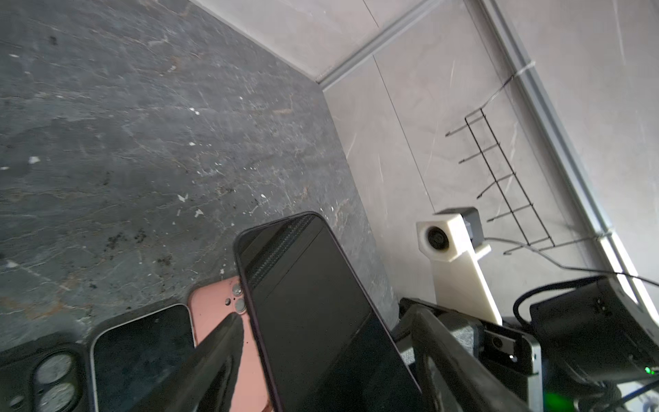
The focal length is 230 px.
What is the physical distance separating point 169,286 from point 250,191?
0.532ft

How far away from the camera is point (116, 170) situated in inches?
8.91

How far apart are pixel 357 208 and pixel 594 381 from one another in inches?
20.33

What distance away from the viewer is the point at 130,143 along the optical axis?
245 mm

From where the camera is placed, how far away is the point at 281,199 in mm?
408

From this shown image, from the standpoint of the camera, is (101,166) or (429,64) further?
(429,64)

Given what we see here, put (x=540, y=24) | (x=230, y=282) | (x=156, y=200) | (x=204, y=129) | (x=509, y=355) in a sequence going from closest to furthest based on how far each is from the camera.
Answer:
(x=509, y=355), (x=156, y=200), (x=230, y=282), (x=204, y=129), (x=540, y=24)

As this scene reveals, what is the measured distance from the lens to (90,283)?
18.6cm

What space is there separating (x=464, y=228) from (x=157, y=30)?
1.441 feet

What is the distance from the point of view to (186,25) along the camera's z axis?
365 mm

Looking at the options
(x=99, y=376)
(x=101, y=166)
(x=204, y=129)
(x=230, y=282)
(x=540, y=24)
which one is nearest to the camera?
(x=99, y=376)

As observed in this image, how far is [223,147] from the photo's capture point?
1.123ft

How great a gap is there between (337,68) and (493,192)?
0.567m

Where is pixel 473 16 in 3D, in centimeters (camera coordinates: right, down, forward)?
(36.6, -42.7, 58.2)

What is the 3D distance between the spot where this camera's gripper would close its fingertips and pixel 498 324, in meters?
0.139

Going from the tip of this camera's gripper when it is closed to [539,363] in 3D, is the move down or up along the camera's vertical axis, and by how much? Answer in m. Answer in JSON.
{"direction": "down", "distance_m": 0.045}

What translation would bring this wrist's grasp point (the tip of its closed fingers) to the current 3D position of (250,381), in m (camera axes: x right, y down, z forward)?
(-0.088, 0.143, 0.163)

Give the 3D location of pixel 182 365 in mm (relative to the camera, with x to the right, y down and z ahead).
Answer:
(-42, 45, 66)

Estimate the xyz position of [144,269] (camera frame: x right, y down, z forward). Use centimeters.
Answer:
(-17.4, 6.4, 21.7)

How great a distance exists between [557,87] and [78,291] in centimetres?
83.2

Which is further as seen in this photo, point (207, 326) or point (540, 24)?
point (540, 24)

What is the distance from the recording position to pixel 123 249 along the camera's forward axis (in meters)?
0.210

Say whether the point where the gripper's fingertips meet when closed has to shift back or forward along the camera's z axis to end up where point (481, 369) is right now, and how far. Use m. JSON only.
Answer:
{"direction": "back", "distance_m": 0.032}

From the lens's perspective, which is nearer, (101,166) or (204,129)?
(101,166)

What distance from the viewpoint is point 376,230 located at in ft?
2.465

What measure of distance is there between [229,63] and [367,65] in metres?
0.462

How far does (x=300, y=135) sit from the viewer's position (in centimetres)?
54.1
